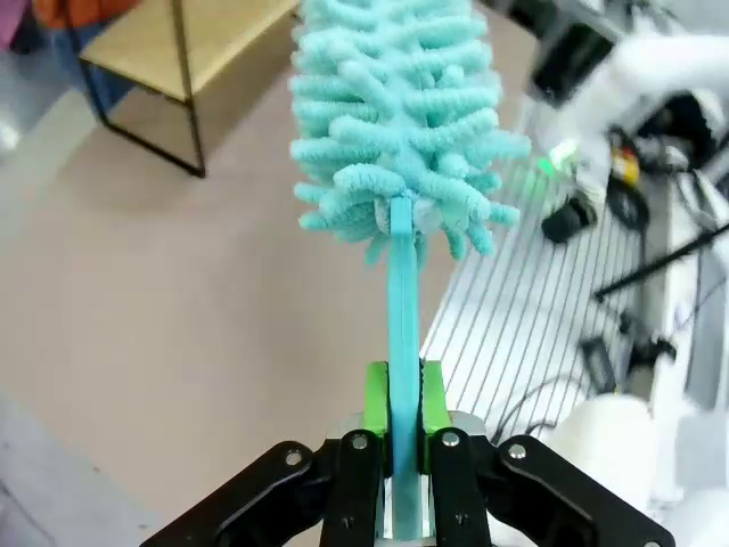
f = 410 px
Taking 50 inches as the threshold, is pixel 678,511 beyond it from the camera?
No.
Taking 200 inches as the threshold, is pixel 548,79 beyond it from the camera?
No.
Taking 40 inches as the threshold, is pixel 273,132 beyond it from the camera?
No.
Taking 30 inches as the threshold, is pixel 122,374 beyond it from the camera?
No.
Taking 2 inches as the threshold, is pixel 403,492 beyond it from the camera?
Yes.
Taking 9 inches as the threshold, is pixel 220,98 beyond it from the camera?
Yes.
